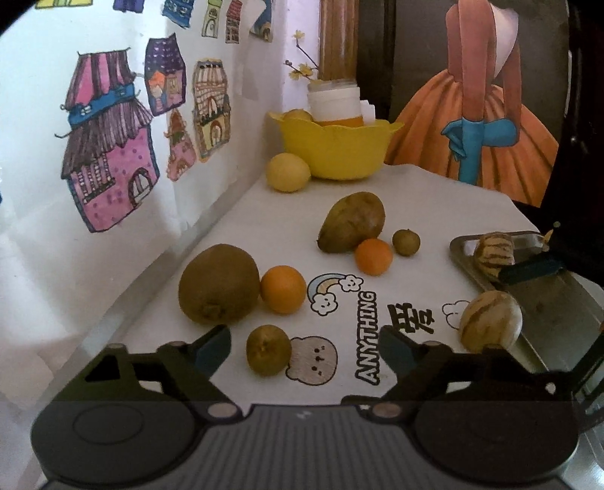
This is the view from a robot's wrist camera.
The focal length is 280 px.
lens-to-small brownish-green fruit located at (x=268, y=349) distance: 151 mm
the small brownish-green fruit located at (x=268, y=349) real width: 27 mm
